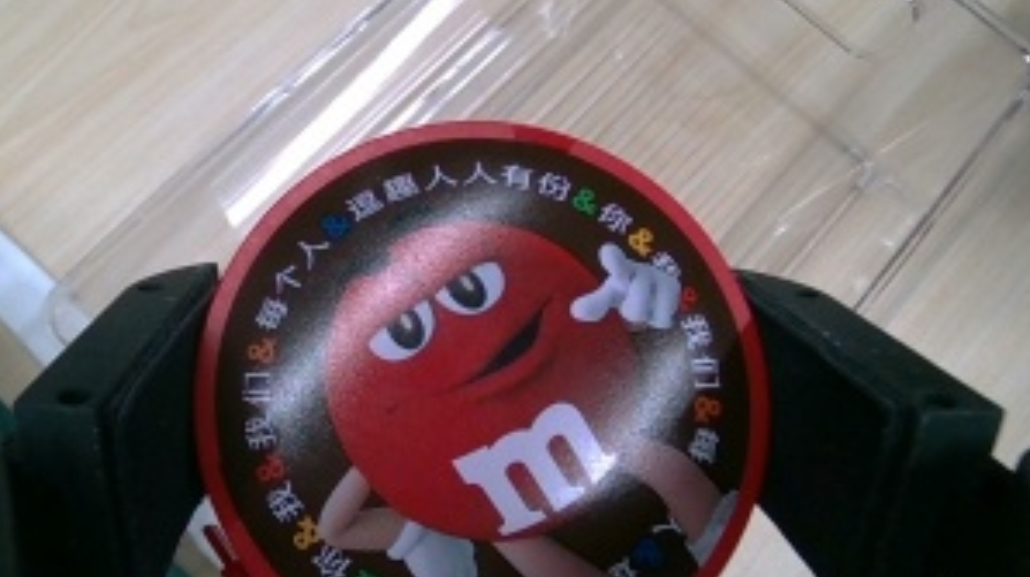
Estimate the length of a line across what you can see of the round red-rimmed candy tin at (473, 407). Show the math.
Real size ≈ 6.3 cm
Endpoints: (198, 407), (765, 407)
Size in the image = 765 - 198 = 567 px
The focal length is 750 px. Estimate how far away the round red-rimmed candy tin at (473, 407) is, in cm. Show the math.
Depth = focal length * real size / size in the image = 750 * 6.3 / 567 = 8.3 cm
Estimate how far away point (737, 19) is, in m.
0.31
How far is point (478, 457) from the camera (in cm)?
8.1
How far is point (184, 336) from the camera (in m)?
0.08
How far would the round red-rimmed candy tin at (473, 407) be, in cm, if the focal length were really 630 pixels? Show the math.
Depth = focal length * real size / size in the image = 630 * 6.3 / 567 = 7.0 cm
